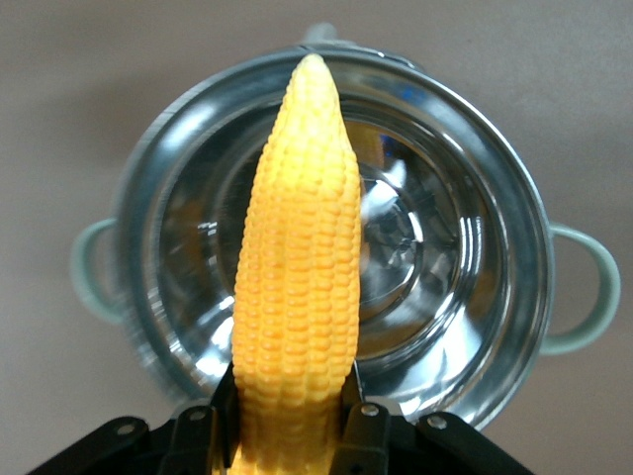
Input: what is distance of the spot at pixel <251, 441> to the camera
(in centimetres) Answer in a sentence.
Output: The distance between the lens and the spot at pixel <251, 441> is 14 centimetres.
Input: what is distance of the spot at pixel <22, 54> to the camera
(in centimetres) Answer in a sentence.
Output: The distance between the lens and the spot at pixel <22, 54> is 33 centimetres.
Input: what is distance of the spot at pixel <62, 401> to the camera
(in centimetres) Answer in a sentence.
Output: The distance between the lens and the spot at pixel <62, 401> is 39 centimetres.
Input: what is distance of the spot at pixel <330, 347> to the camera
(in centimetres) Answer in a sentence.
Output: The distance between the lens and the spot at pixel <330, 347> is 13 centimetres.
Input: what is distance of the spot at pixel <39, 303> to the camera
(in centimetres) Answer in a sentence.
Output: The distance between the lens and the spot at pixel <39, 303> is 38 centimetres.
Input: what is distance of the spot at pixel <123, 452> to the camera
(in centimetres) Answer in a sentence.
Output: The distance between the lens and the spot at pixel <123, 452> is 10 centimetres.
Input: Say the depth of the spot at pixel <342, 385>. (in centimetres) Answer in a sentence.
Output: Judging by eye, the spot at pixel <342, 385> is 14 centimetres from the camera.
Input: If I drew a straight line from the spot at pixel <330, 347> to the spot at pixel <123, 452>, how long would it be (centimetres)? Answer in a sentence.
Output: Measured in 3D, the distance from the spot at pixel <330, 347> to the spot at pixel <123, 452> is 7 centimetres.
